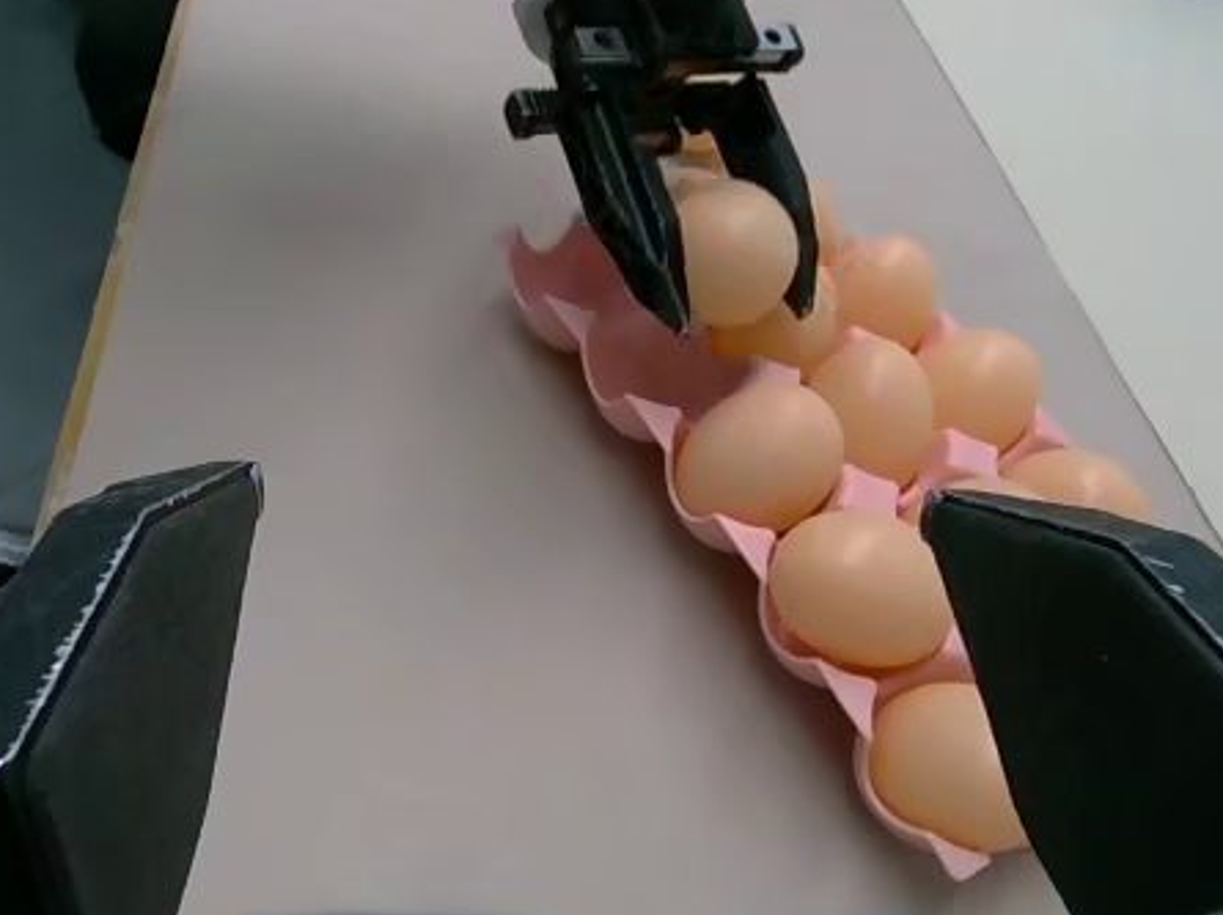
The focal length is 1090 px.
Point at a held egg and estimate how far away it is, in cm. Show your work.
Position in the image: (735, 254)
Opposite edges: (733, 178), (750, 323)
Apparent span = √((750 − 733)² + (323 − 178)²) = 146 px
True span ≈ 4.1 cm
Depth = focal length × true span ÷ apparent span = 1090 × 4.1 ÷ 146 = 30.6 cm
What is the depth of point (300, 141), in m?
0.403
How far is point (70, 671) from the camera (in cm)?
6.2
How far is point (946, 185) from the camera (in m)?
0.500
